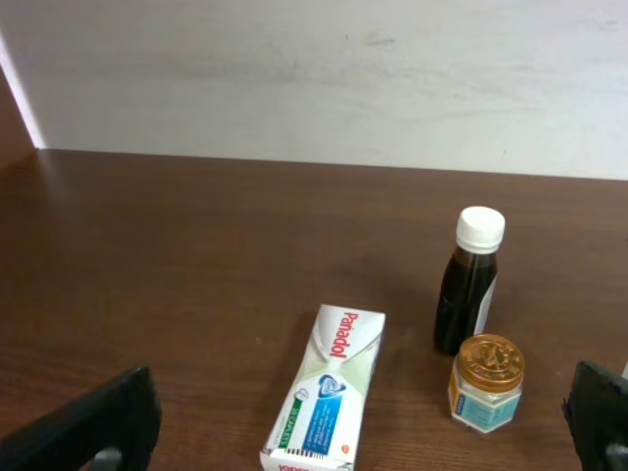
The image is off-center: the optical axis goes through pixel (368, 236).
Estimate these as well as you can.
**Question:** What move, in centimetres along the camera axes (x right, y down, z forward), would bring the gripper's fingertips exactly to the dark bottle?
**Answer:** (7.1, -0.3, 19.8)

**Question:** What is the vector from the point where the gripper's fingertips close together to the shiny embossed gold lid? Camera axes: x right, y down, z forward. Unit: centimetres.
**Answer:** (7.7, 4.2, 16.7)

